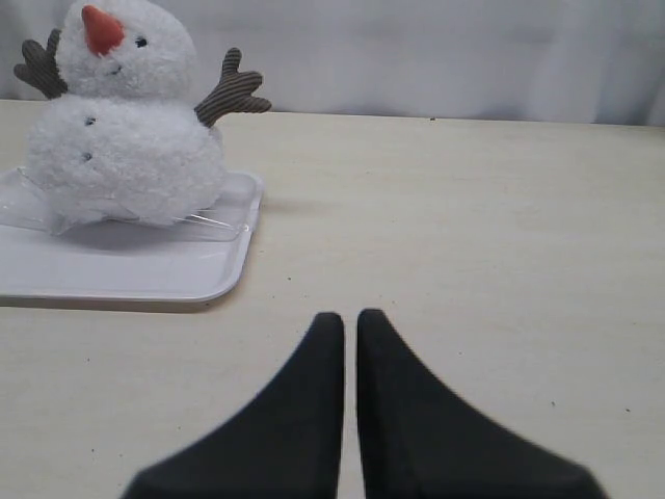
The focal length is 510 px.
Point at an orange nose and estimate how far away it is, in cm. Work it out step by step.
Pixel: (105, 35)
Endpoints: (87, 31), (121, 25)
Apparent span = sqrt((121 - 87)^2 + (31 - 25)^2) = 35 px
Real span: about 2.5 cm
Depth = focal length * real span / apparent span = 510 * 2.5 / 35 = 36.4 cm
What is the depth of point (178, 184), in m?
0.42
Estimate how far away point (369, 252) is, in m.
0.46
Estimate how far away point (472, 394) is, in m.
0.33
